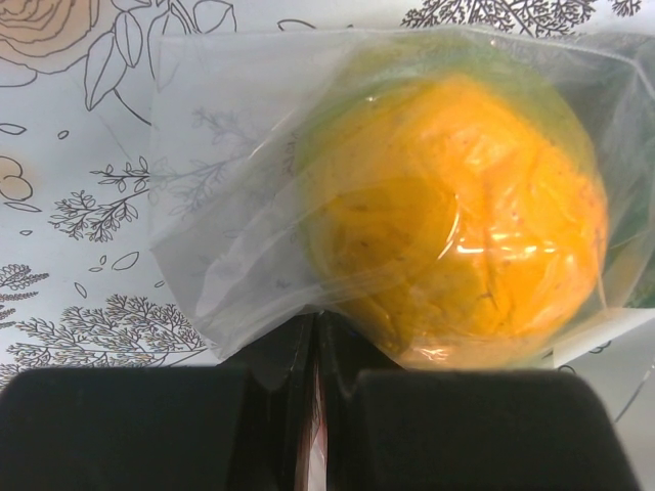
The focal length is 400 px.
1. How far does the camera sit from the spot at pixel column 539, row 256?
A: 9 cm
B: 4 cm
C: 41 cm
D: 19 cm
A
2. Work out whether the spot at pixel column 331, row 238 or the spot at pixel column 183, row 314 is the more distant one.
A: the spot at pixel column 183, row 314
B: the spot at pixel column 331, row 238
A
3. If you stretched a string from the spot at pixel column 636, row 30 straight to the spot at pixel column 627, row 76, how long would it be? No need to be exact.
1 cm
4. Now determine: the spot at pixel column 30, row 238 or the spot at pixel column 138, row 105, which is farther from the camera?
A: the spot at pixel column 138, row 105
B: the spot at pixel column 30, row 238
B
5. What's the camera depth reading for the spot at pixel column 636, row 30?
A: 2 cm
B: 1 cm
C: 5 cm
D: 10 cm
D
